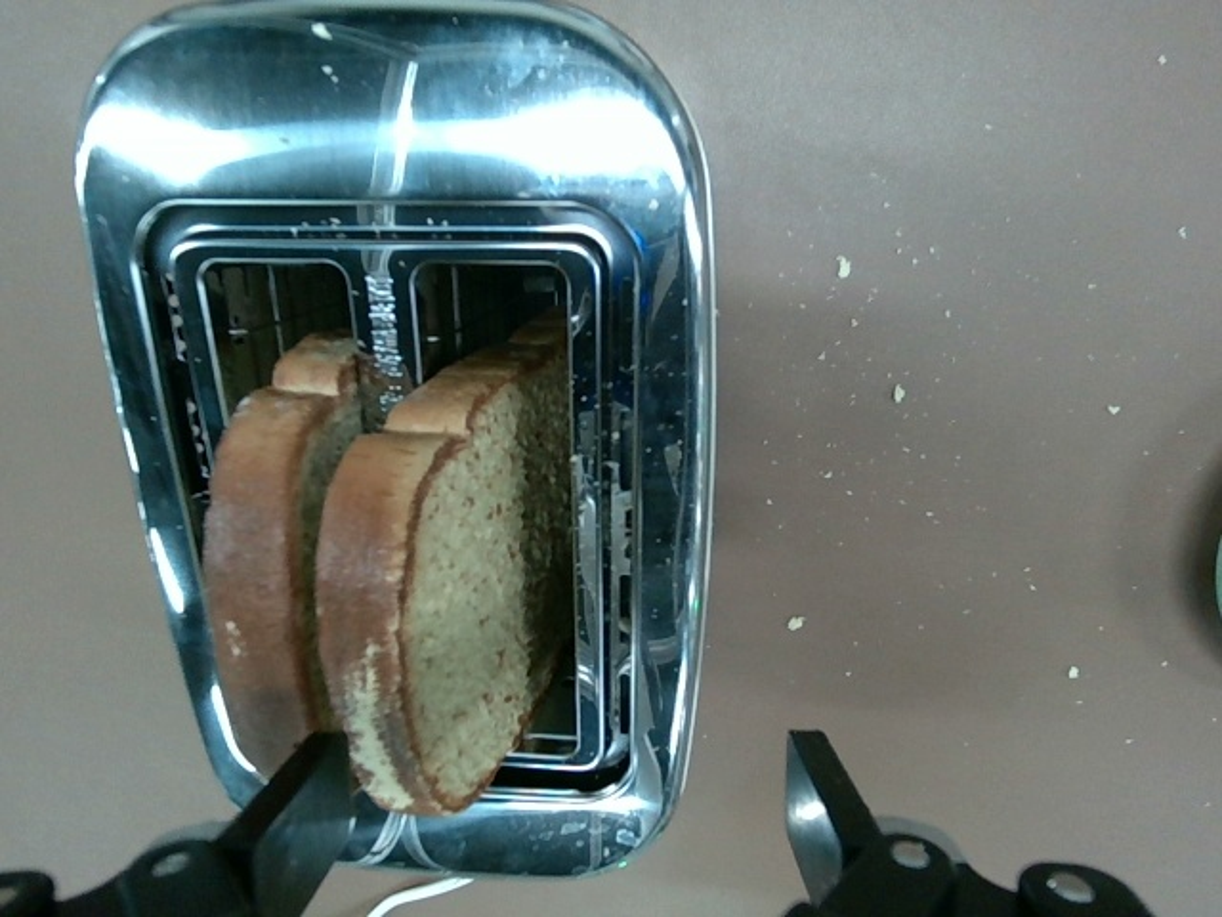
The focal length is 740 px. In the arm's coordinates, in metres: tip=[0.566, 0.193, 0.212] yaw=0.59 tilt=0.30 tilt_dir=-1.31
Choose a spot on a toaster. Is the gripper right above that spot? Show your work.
Toaster: at (409, 172)
Going straight down, the gripper lands at: (593, 642)
Error right in the picture: about -0.036 m
Error up in the picture: about 0.119 m
Picture right, in the arm's axes = (cos(yaw), sin(yaw)) = (cos(0.59), sin(0.59)) = (0.831, 0.556)
Picture up, in the arm's axes = (-sin(yaw), cos(yaw)) = (-0.556, 0.831)
Move = error right * picture right + error up * picture up = -0.036 * (0.831, 0.556) + 0.119 * (-0.556, 0.831) = (-0.096, 0.079) m
New position = tip + move = (0.566, 0.193) + (-0.096, 0.079) = (0.470, 0.272) m
Distance to move = sqrt((-0.096)^2 + 0.079^2) = 0.124 m
Lined up (within 0.02 m)? 0.124 >= 0.02, so no
